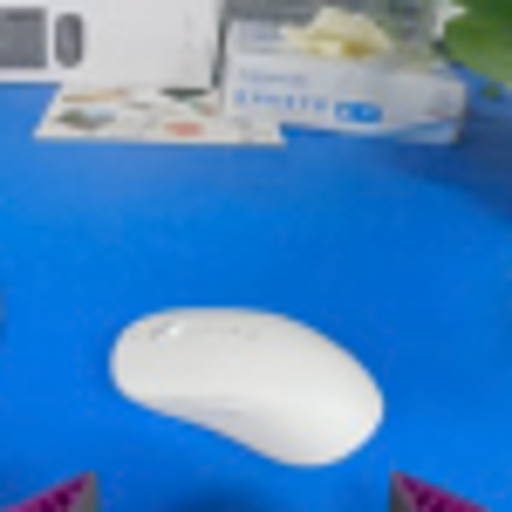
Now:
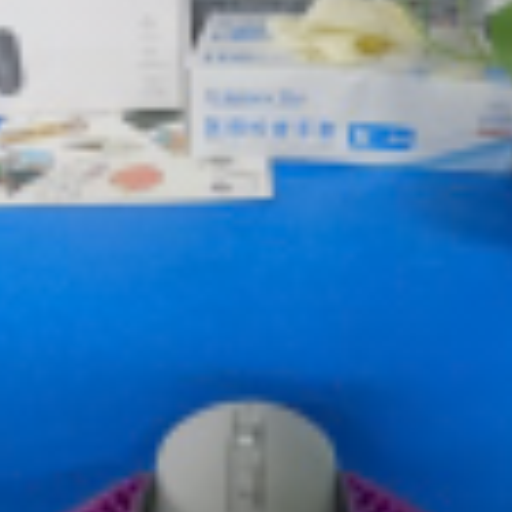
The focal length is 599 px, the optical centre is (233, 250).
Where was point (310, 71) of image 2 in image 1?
[313, 63]
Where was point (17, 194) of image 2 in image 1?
[94, 133]
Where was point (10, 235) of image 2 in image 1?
[97, 157]
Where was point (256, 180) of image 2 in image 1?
[270, 136]
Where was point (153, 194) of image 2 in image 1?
[199, 138]
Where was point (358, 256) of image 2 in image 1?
[348, 182]
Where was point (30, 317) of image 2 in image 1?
[131, 202]
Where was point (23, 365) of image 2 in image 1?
[134, 227]
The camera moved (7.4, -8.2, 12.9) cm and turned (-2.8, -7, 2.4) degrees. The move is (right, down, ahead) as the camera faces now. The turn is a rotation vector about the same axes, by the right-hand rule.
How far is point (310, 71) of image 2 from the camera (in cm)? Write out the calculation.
Match in image 1: (313, 63)
Lens distortion: too large to triangulate
Estimated depth ≈ 34.3 cm
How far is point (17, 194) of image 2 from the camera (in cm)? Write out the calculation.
Match in image 1: (94, 133)
Lens distortion: too large to triangulate
Estimated depth ≈ 35.7 cm
